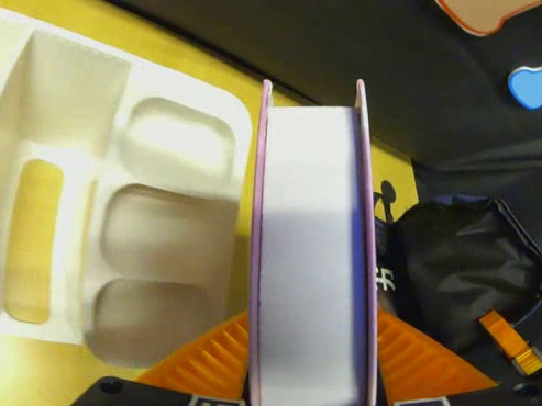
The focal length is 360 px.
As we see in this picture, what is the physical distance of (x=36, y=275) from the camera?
0.957 ft

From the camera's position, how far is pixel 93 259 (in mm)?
219

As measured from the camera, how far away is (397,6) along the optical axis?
1.018ft

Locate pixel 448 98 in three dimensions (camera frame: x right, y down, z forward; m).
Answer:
(0.284, -0.189, 0.492)

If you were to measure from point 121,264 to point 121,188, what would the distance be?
0.199ft

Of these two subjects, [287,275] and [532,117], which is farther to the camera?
[532,117]

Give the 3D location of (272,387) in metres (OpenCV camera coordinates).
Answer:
(-0.002, 0.066, 0.096)

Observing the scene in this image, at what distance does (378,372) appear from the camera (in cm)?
9.4

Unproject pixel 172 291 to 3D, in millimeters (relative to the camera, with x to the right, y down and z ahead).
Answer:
(-73, 74, 244)

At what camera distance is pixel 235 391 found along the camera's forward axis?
0.09m

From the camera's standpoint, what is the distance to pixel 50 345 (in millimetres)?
281

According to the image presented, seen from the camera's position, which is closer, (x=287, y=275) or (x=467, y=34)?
(x=287, y=275)

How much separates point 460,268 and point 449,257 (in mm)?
25

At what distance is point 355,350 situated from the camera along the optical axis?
0.319ft

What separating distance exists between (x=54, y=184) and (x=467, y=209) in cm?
52.8

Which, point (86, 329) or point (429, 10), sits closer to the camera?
point (86, 329)

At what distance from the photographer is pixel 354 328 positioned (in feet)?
0.33

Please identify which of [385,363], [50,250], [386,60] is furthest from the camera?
[386,60]

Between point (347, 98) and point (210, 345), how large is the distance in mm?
517

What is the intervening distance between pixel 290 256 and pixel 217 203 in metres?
0.17

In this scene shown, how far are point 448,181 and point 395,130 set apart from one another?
1.117 feet

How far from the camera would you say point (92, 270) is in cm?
21.7

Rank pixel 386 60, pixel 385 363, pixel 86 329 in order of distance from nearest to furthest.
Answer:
pixel 385 363, pixel 86 329, pixel 386 60
